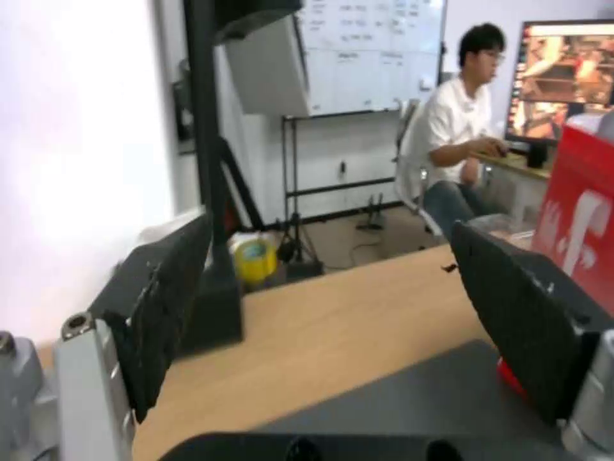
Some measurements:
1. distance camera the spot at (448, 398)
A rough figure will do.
0.4 meters.
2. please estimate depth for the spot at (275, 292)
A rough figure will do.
0.7 meters.
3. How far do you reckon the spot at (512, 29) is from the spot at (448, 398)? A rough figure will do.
3.8 meters.
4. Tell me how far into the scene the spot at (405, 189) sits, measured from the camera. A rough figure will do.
2.2 meters.
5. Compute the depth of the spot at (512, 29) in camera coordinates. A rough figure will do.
3.2 meters.
